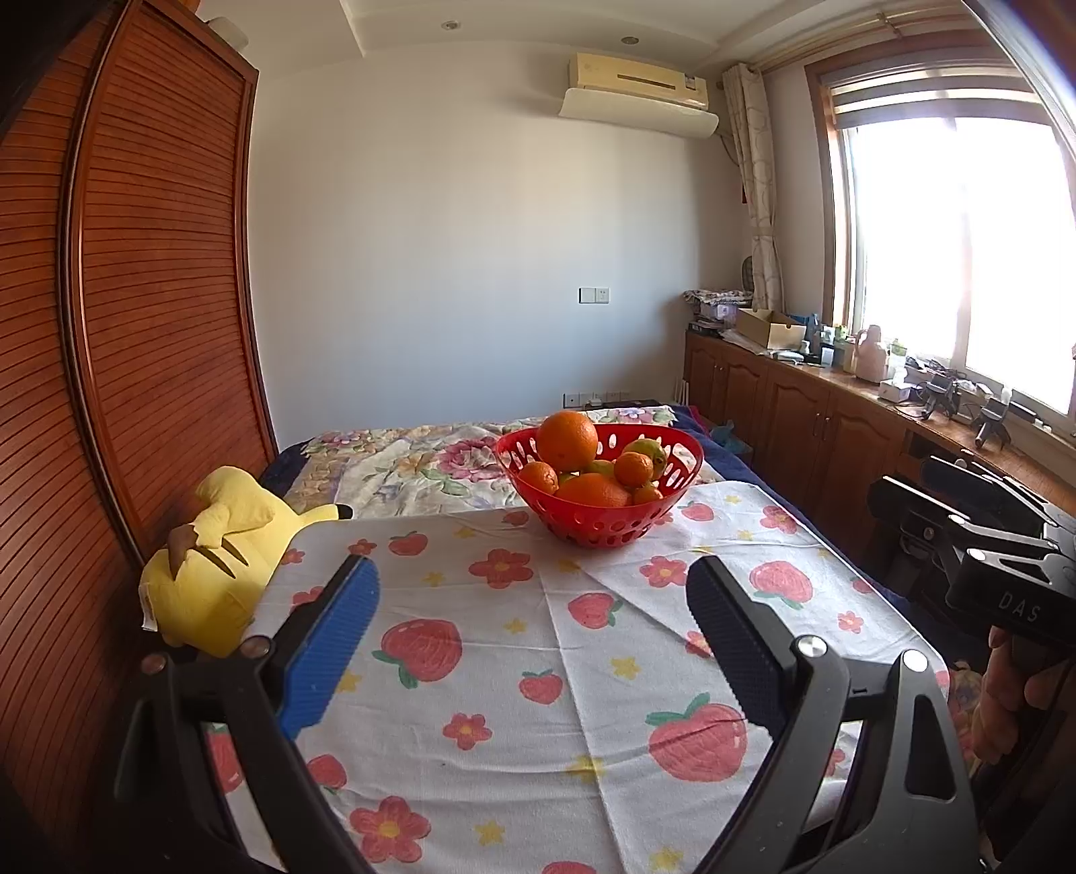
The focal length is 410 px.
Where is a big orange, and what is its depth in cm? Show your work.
Position in the image: (567, 441)
Endpoints: (535, 441), (598, 441)
Apparent span = 598 - 535 = 63 px
Actual span ≈ 7.8 cm
Depth = focal length × actual span / apparent span = 410 × 7.8 / 63 = 50.8 cm
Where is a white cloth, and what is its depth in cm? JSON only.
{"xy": [512, 680], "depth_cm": 29.8}
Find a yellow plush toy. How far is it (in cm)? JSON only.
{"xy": [216, 559], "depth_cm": 48.5}
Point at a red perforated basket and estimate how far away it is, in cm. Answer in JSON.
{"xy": [633, 528], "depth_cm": 41.8}
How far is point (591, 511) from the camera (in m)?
0.387
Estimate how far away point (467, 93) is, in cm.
155.0
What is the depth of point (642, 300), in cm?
218.9
